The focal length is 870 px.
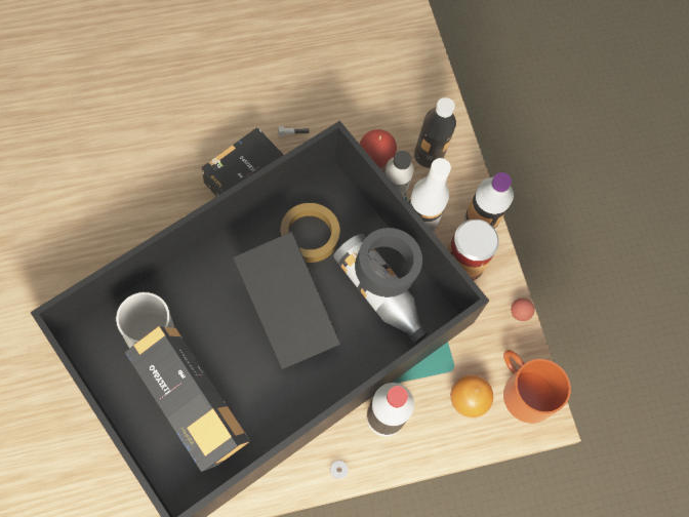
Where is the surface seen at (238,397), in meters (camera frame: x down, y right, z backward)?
(0.228, -0.174, -1.424)

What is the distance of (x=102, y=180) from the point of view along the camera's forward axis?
155.3cm

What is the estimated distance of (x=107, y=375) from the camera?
1.42 m

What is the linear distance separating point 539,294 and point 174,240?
3.609 feet

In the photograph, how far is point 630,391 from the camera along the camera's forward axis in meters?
2.13

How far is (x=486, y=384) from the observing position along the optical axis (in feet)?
4.63

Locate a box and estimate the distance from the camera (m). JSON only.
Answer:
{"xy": [286, 301], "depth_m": 1.423}

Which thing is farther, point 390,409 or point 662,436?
point 662,436

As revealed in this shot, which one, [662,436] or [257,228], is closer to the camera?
[257,228]

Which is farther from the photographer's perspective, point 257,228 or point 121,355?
point 257,228

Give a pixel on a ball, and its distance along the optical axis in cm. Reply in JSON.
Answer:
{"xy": [522, 309], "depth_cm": 148.2}

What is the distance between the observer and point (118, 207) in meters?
1.54

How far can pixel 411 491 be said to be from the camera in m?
2.00

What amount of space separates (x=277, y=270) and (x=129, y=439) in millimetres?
360

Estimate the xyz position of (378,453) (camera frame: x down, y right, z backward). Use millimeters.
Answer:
(316, 55, -1411)

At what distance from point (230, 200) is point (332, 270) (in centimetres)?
21.9

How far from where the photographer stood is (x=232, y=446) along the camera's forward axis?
1244mm

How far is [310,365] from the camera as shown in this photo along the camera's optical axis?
1.45 m

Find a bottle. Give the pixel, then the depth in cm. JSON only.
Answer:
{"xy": [384, 307], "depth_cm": 144.4}

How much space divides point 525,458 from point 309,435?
2.892 feet
